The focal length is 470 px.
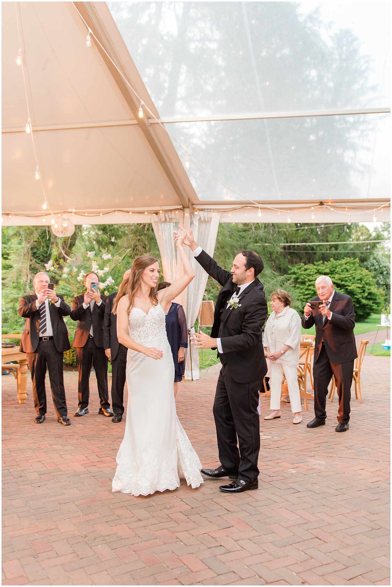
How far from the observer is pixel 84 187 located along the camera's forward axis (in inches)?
350

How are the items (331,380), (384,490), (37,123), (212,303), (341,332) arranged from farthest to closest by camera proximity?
(212,303) → (331,380) → (37,123) → (341,332) → (384,490)

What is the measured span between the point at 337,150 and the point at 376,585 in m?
6.55

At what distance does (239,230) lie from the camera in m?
19.1

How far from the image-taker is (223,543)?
295 centimetres

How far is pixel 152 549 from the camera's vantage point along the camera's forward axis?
113 inches

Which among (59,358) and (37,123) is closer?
(59,358)

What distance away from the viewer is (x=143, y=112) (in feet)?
22.6

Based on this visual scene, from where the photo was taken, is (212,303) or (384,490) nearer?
(384,490)

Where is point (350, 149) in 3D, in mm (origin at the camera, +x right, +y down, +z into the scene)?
(2488, -2321, 7605)

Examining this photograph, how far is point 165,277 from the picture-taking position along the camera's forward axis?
30.8ft

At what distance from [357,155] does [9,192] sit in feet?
21.2

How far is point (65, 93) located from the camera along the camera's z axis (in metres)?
6.74

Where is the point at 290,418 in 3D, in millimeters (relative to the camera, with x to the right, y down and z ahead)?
(1292, 1713, 6469)

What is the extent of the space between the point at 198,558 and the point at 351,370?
354 centimetres

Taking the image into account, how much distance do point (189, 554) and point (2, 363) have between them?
549 centimetres

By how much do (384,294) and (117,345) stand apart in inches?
752

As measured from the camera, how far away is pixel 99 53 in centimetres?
602

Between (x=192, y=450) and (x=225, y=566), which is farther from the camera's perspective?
(x=192, y=450)

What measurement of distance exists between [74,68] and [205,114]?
6.51 ft

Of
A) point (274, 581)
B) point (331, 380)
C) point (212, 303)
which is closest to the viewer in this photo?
point (274, 581)

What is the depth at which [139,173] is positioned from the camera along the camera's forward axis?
8281 mm

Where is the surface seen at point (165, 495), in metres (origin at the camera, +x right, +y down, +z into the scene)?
(-0.24, 1.60, 3.75)
